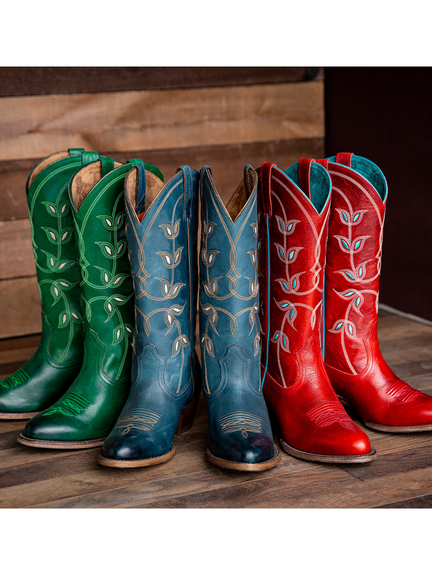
> Longest visible extent of the blue cowboy boot at 232,328? Measure in centimeters. Round it. Answer in a sentence.
The longest visible dimension of the blue cowboy boot at 232,328 is 39 centimetres.
> wondering how long the boot shaft at 163,268 is
Measure in centimeters. Round it. Answer in a sentence.
Measured along its longest side, the boot shaft at 163,268 is about 29 centimetres.
> what is distance between the blue piping trim at 268,302 and the red cowboy boot at 300,317
Measure in centimeters. Round it. Answer in a sentence.
The blue piping trim at 268,302 and the red cowboy boot at 300,317 sit about 5 centimetres from each other.
> What's the length of the vector from the green cowboy boot at 98,317 to the blue cowboy boot at 232,328? Measure in centimeters. Round it. Answer in a sentence.
The 3D distance between the green cowboy boot at 98,317 and the blue cowboy boot at 232,328 comes to 19 centimetres.
> Tell me how long the red cowboy boot at 300,317 is, end to end. Measure in centimeters. Round it. Answer in a sentence.
Judging from the image, the red cowboy boot at 300,317 is about 39 centimetres long.
> how long the green cowboy boot at 98,317 is? Measure in centimeters. Round it. Answer in a sentence.
A ruler laid along the green cowboy boot at 98,317 would read about 39 centimetres.
